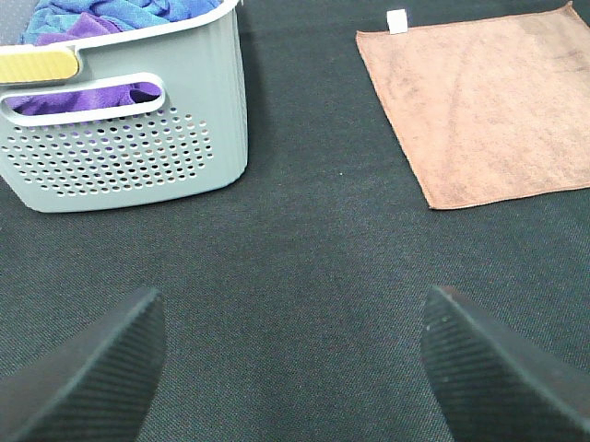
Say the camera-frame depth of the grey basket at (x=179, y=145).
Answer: Roughly 412 mm
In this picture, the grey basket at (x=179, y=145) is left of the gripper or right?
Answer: Left
